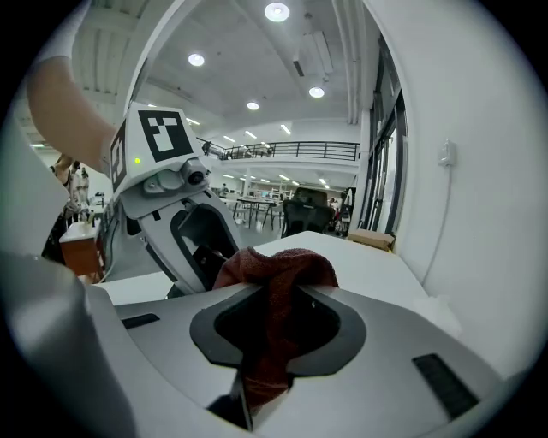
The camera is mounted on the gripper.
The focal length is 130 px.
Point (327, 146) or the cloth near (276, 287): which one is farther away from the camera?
Point (327, 146)
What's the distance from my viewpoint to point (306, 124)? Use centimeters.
494.0 centimeters
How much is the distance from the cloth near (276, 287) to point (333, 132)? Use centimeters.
623.3 centimeters
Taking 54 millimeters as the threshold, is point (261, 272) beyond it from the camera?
Yes
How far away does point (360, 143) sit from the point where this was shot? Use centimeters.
361.1 centimeters
